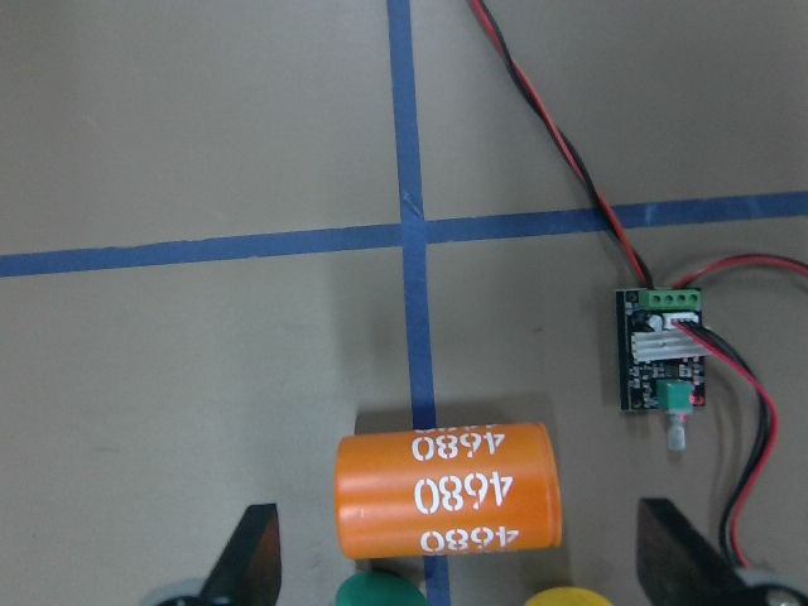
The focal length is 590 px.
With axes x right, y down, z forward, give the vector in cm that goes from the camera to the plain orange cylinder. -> [2.3, 6.5, 20.8]
